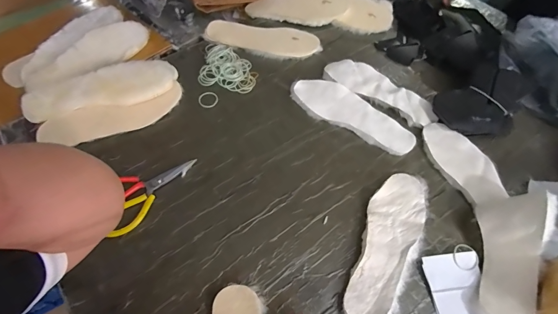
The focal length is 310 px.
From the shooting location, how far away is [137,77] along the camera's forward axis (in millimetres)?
609

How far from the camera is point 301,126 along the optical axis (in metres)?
0.64

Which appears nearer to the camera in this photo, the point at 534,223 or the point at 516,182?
the point at 534,223

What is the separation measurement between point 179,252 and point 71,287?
0.497ft

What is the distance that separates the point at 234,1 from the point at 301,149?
18.77 inches

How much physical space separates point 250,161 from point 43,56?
51.1cm

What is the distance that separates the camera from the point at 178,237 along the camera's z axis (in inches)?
19.60

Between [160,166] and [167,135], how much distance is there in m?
0.07

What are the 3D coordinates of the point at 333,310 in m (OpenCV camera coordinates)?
(0.080, 0.227, 0.453)

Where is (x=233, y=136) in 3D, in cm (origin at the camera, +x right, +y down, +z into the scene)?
(-9.2, -4.2, 61.8)

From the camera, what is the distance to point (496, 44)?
736 millimetres

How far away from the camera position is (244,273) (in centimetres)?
47.4

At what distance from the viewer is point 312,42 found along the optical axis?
74.5cm

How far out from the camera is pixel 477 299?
1.503ft

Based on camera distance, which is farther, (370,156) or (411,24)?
(411,24)

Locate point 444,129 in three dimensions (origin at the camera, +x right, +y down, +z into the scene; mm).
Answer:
(338, -56, 625)

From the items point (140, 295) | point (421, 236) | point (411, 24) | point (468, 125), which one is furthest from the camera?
point (411, 24)

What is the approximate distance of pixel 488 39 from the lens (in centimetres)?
74.8

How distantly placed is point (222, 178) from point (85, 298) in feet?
0.88

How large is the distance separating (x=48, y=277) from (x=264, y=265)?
0.29m

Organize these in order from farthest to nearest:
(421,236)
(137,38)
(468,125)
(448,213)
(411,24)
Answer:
(411,24), (137,38), (468,125), (448,213), (421,236)

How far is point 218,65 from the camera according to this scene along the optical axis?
0.70m
